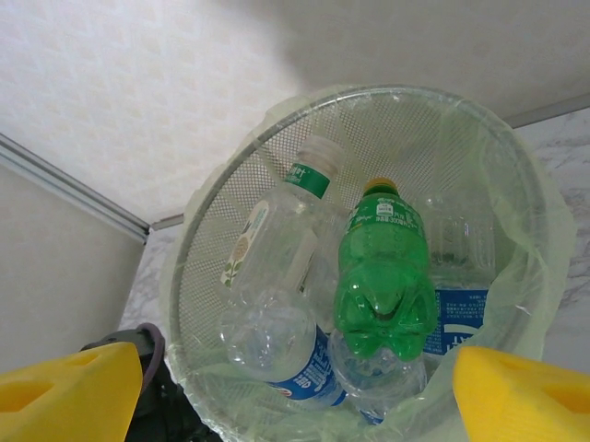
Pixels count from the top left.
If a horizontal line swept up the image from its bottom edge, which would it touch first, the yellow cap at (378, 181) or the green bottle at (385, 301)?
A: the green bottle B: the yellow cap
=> A
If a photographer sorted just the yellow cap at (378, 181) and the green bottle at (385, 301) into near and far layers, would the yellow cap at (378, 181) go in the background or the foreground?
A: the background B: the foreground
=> A
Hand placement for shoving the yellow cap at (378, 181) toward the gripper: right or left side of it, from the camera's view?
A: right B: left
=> A
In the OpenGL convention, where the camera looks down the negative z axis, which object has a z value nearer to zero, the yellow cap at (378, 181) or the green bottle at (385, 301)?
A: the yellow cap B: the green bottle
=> B
